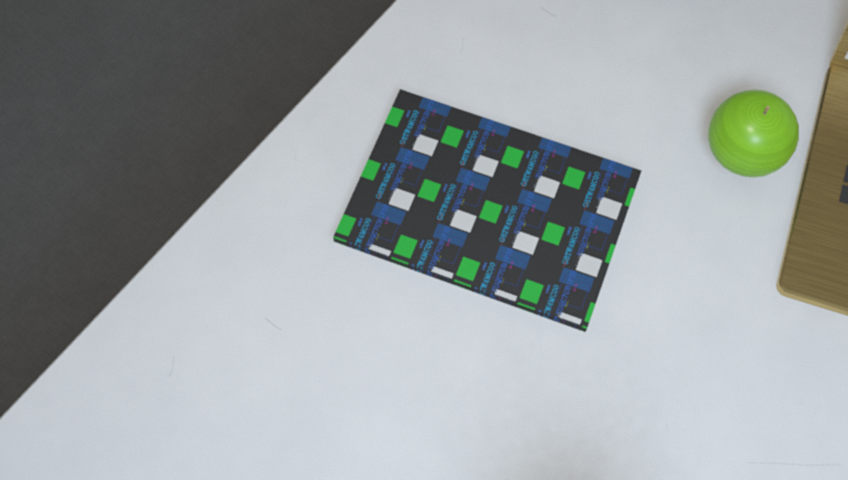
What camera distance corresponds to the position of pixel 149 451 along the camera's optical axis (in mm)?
859

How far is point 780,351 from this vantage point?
2.923 ft

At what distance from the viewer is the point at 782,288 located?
2.953 feet

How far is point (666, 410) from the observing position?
87.2 cm

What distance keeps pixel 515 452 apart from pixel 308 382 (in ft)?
0.546

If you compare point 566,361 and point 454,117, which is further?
point 454,117

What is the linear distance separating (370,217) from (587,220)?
0.573 feet

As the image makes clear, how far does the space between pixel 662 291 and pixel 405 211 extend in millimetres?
215

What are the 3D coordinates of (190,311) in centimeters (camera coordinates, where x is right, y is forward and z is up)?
(-18.4, 90.2, -5.6)

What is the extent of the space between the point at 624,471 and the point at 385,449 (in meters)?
0.179

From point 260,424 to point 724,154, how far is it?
421 mm

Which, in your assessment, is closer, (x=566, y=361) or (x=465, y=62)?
(x=566, y=361)

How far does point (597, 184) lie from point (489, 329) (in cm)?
15.1

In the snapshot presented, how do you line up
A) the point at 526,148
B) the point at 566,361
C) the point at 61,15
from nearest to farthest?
1. the point at 566,361
2. the point at 526,148
3. the point at 61,15

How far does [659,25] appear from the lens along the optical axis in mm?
1007

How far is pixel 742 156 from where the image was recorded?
0.904m

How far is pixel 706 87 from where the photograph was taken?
98.3 centimetres

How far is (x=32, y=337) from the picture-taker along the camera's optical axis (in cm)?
154.9

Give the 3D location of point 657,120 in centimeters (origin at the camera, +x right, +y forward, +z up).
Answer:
(19.8, 97.0, 10.1)

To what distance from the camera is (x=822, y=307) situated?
90.2 cm

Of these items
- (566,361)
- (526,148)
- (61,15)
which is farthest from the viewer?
(61,15)

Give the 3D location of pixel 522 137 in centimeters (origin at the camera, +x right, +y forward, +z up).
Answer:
(8.2, 95.2, 8.5)
